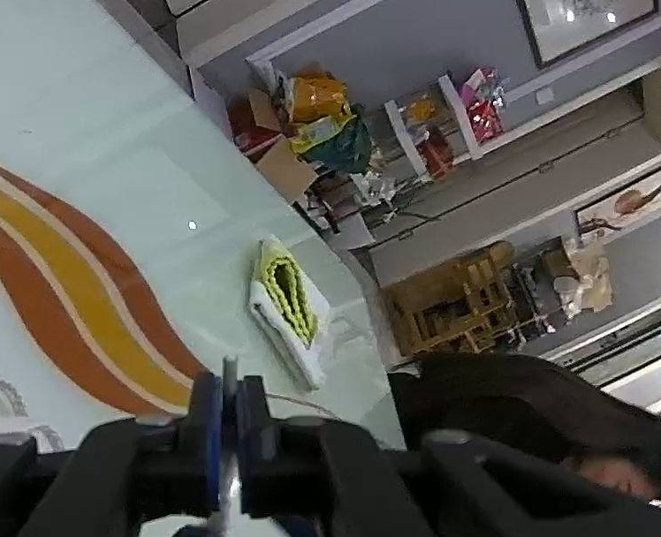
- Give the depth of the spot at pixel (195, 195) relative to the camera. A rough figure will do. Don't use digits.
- Two feet
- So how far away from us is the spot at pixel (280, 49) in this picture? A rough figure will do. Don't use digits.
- Eight feet
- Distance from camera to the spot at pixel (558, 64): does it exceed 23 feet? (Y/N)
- N
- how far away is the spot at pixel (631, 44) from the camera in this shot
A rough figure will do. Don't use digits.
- Nine feet
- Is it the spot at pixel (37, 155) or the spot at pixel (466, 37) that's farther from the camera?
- The spot at pixel (466, 37)
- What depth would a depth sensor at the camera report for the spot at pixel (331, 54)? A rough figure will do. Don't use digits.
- Eight feet
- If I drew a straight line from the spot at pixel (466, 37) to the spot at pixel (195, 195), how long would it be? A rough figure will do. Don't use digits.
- Seven feet
